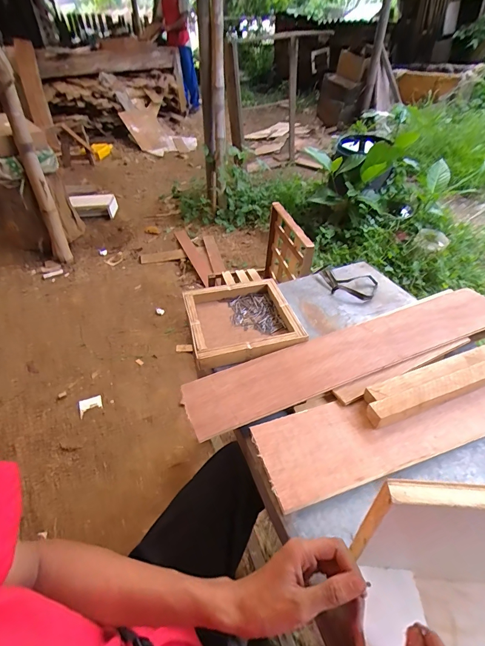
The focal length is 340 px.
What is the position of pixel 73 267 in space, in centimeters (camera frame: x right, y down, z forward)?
(-117.3, -38.4, 234.4)

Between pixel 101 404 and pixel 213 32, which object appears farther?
pixel 213 32

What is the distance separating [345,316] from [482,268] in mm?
1908

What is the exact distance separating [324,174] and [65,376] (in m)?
2.24

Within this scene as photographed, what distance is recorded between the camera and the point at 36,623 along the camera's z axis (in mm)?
229

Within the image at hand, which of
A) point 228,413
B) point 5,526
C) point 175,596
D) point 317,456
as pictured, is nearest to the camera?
point 5,526

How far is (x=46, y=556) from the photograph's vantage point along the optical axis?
359 mm

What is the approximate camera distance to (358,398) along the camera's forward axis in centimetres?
57.8

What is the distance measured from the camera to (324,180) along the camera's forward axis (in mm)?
2599

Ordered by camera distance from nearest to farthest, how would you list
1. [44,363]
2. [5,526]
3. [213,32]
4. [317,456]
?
[5,526] → [317,456] → [44,363] → [213,32]

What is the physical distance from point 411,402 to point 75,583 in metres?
0.50

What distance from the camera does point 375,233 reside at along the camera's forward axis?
2071 mm

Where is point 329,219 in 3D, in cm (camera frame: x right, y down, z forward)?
(58.6, -70.0, 227.8)

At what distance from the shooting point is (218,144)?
97.60 inches

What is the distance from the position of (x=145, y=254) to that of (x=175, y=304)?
767 millimetres

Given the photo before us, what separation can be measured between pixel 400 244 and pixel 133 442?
5.878ft

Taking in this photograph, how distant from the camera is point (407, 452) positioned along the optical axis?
50.5cm

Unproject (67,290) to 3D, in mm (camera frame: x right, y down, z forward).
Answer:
(-1093, -203, 2116)

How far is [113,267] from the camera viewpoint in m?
2.34

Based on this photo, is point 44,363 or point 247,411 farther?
point 44,363

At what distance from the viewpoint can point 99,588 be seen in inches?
13.50

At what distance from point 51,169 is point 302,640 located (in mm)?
2582

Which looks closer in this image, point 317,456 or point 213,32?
point 317,456
